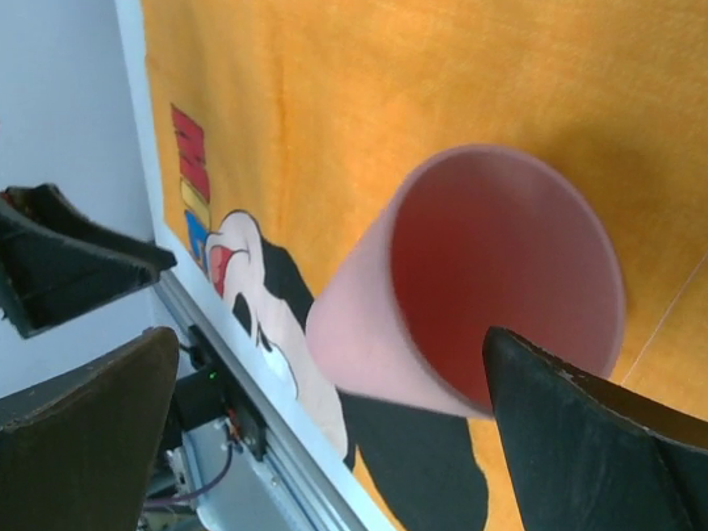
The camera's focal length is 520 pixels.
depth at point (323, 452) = 44.4 cm.
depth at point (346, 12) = 24.5 cm.
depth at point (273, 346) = 45.5 cm.
